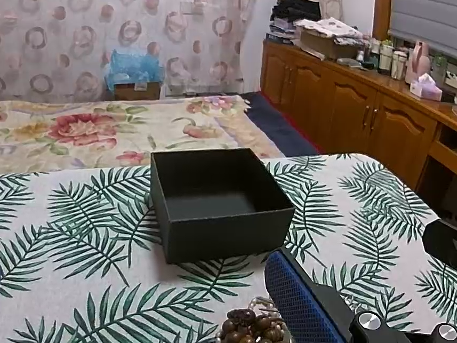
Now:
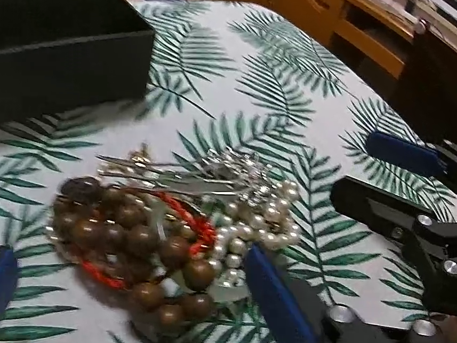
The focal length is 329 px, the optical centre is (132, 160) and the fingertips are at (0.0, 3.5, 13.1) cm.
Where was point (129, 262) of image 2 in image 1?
out of view
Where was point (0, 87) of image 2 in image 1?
[183, 241]
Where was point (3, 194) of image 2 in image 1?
[185, 314]
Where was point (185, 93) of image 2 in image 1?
[307, 247]
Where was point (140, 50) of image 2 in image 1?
[283, 221]
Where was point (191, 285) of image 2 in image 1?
out of view
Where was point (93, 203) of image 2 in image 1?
[249, 326]
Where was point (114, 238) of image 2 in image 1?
out of view
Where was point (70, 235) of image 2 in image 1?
out of view
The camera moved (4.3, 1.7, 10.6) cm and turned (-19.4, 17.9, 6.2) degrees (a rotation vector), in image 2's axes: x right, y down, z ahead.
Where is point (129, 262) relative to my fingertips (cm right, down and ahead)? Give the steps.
Match in image 1: out of view, so can't triangulate
Depth ≈ 13.6 cm
Right of the camera ≈ -0.1 cm
Down from the camera ≈ 4.4 cm
Offset = (right, down, depth) − fingertips = (-0.1, 4.4, 13.6) − (0.0, 3.5, 13.1) = (-0.1, 0.9, 0.5) cm
Is that point where the fingertips would close? maybe
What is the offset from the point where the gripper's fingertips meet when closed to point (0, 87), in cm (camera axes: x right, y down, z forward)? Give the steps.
Match in image 1: (183, 241)
Lens distortion: too large to triangulate
Depth ≈ 19.3 cm
Right of the camera ≈ -8.4 cm
Down from the camera ≈ -4.6 cm
Offset = (right, down, depth) − fingertips = (-8.4, -4.6, 19.3) − (0.0, 3.5, 13.1) = (-8.4, -8.1, 6.2) cm
Is that point where the fingertips would close? no
